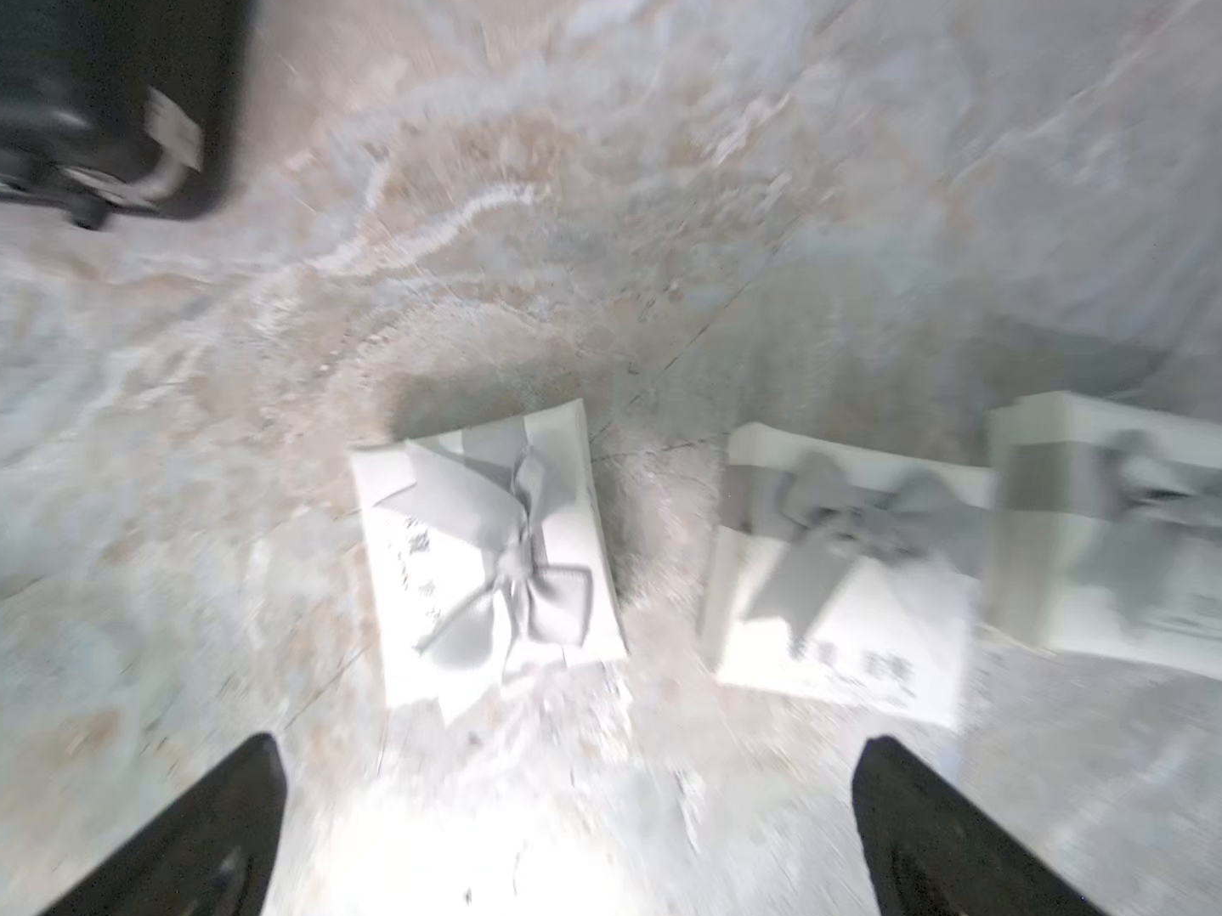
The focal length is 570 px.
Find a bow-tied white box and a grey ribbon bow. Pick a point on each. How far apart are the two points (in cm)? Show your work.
Bow-tied white box: at (488, 569), depth ≈ 18.0 cm
Grey ribbon bow: at (907, 523), depth ≈ 17.4 cm
Difference across the image ≈ 12.8 cm
Depth difference = 18.0 − 17.4 = 0.6 cm
Total distance = √(difference across the image² + depth difference²) = √(12.8² + 0.6²) = 12.8 cm
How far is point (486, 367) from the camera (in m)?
0.22
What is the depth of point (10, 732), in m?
0.21
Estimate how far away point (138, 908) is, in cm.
6.4
